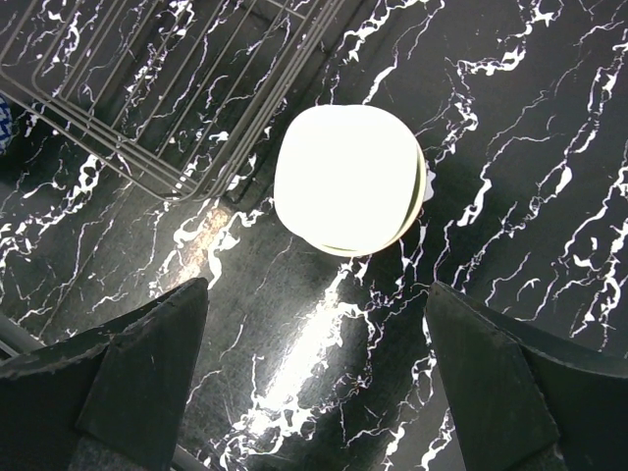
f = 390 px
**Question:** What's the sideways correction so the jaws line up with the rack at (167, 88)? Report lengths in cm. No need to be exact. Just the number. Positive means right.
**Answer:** -16

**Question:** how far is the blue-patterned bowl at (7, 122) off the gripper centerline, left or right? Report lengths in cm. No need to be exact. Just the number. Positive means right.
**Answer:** -32

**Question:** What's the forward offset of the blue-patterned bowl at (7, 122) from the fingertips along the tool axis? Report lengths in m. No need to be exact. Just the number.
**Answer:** 0.26

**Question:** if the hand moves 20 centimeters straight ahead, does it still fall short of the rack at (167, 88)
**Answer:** yes

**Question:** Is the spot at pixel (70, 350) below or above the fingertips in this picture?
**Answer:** below

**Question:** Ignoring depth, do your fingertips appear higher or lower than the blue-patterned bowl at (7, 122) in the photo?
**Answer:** lower

